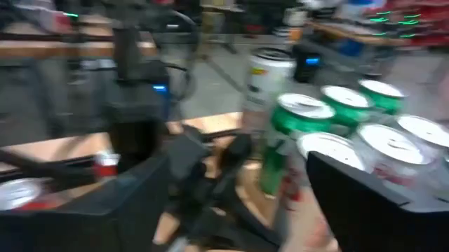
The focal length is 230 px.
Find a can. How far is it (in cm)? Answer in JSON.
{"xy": [303, 115], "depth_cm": 22.4}
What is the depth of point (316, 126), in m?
0.225
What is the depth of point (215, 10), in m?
3.857
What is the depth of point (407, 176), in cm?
18.7
